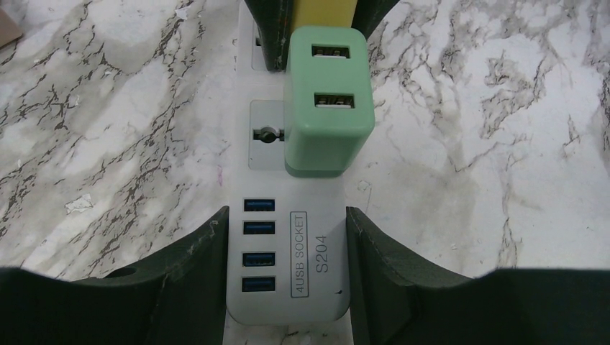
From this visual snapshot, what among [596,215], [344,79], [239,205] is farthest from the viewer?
[596,215]

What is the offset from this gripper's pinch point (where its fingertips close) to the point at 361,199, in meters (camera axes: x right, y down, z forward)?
(0.036, -0.006, 0.020)

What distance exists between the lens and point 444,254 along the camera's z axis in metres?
0.168

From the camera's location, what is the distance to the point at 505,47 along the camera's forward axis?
22.2 cm

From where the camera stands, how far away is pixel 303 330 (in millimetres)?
146

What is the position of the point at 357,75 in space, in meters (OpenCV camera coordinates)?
(0.016, -0.032, 0.099)

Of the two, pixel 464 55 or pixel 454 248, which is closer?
pixel 454 248

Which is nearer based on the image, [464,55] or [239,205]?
[239,205]

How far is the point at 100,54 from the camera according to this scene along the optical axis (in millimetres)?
169

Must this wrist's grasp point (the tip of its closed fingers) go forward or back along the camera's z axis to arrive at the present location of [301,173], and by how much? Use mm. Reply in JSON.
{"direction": "back", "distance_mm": 23}

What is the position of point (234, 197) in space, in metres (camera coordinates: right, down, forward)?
(-0.029, 0.009, 0.125)

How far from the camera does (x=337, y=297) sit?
0.122m

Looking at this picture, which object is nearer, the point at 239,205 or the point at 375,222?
the point at 239,205

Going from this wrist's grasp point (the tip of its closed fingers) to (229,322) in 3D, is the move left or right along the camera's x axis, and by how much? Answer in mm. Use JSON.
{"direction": "left", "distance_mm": 29}

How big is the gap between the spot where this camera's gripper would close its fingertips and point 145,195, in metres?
0.073

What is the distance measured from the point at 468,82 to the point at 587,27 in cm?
13.0

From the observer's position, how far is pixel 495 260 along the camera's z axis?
172 millimetres

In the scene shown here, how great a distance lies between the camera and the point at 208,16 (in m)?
0.188

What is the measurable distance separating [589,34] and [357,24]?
23.4 centimetres

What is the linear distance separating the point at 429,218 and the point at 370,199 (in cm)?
3.5

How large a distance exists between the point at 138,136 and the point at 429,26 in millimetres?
199

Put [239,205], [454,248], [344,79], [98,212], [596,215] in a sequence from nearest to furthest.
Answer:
[344,79] < [239,205] < [98,212] < [454,248] < [596,215]

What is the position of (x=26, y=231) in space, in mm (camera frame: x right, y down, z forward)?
(-127, 25, 139)

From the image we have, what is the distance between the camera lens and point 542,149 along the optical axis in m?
0.200

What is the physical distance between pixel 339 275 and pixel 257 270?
3.3 cm

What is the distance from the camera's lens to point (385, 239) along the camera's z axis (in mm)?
101

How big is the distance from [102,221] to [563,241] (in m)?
0.252
